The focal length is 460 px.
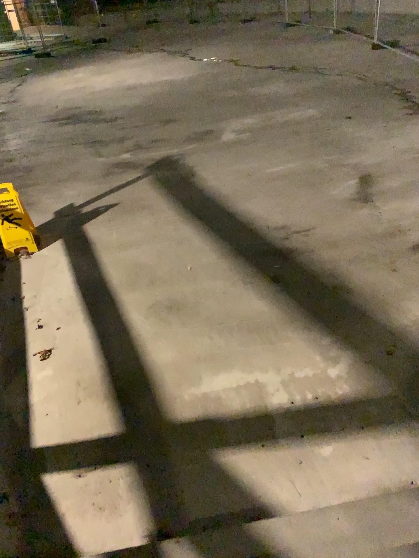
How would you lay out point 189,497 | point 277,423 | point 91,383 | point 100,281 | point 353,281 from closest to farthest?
1. point 189,497
2. point 277,423
3. point 91,383
4. point 353,281
5. point 100,281

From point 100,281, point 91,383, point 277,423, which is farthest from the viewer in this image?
point 100,281

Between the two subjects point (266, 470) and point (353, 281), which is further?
point (353, 281)

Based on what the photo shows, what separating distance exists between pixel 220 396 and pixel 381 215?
2.43m

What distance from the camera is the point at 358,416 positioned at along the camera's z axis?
8.18ft

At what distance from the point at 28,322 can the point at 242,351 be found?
1.62 meters

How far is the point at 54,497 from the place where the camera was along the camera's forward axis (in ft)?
7.47

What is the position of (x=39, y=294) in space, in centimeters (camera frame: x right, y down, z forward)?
(-136, 17, 373)

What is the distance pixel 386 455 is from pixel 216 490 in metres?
0.85

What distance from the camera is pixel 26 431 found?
8.62 feet

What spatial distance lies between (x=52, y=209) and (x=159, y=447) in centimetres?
333

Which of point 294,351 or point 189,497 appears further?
point 294,351

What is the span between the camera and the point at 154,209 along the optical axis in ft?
15.7

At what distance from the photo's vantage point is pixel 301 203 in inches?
180

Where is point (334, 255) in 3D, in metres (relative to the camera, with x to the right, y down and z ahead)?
(1.02, -0.15, 3.75)

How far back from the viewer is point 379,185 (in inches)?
184

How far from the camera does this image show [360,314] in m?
3.14

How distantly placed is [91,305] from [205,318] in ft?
3.01

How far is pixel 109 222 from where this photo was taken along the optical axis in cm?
463

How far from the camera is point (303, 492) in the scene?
215 centimetres

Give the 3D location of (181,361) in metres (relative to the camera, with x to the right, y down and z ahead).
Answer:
(-0.18, 0.57, 2.97)

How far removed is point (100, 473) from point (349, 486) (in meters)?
1.23
